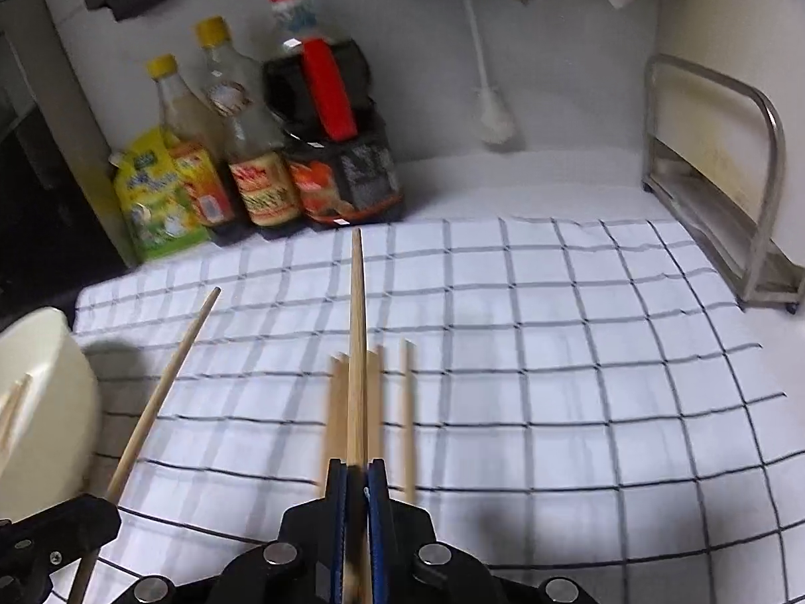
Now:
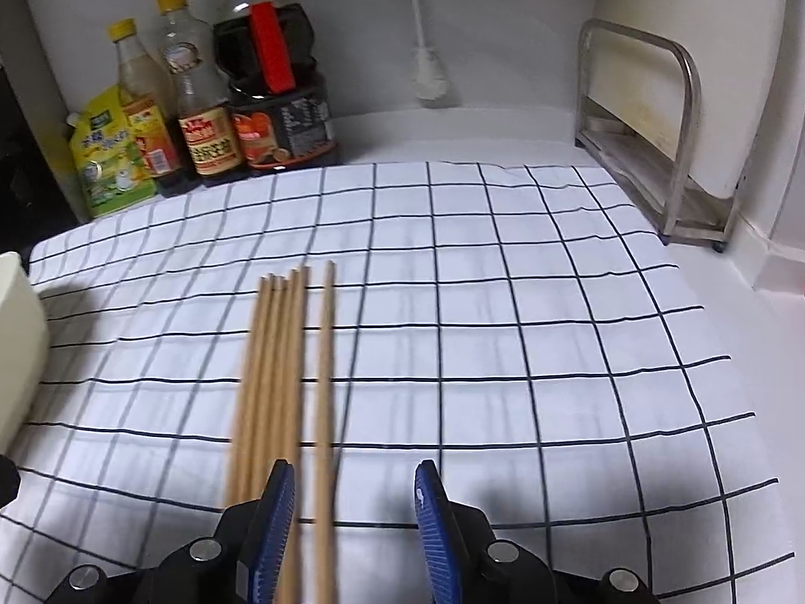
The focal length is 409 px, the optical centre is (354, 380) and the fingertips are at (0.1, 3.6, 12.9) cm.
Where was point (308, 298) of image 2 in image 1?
[385, 386]
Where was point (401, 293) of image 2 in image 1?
[485, 384]
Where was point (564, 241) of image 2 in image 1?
[649, 316]
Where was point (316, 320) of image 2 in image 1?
[396, 418]
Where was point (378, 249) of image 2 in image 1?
[456, 327]
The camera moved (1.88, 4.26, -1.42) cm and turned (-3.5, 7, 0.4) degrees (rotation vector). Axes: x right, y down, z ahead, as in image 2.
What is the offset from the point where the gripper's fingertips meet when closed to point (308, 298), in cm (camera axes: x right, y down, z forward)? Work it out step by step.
Match in image 1: (385, 386)
Lens distortion: small
With the camera's turn undone = (385, 386) rotated by (3.5, -7, -0.4) degrees = (335, 361)
Parallax in y = 361 - 298 = 63 px
Pixels from centre = 361 - 380 = -19 px
Depth = (focal length * move down - pixels from centre * move ahead) / parallax = (409 * 4.26 - (-19) * (-1.42)) / 63 = (1742.34 - 26.98) / 63 = 1715.36 / 63 = 27.2 cm
Right of the camera ~ -3.1 cm
Down from the camera ~ -5.6 cm
Offset = (right, down, depth) - fingertips = (-3.1, -5.6, 27.2) - (0.1, 3.6, 12.9) = (-3.2, -9.2, 14.3) cm
Is that point where the fingertips would close? no
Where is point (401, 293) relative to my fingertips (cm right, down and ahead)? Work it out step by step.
Match in image 1: (485, 384)
Lens distortion: small
With the camera's turn undone = (485, 384) rotated by (3.5, -7, -0.4) degrees = (432, 359)
Parallax in y = 359 - 293 = 66 px
Pixels from centre = 359 - 380 = -21 px
Depth = (focal length * move down - pixels from centre * move ahead) / parallax = (409 * 4.26 - (-21) * (-1.42)) / 66 = (1742.34 - 29.82) / 66 = 1712.52 / 66 = 25.9 cm
Right of the camera ~ 3.1 cm
Down from the camera ~ -5.6 cm
Offset = (right, down, depth) - fingertips = (3.1, -5.6, 25.9) - (0.1, 3.6, 12.9) = (3.0, -9.2, 13.0) cm
Is that point where the fingertips would close? no
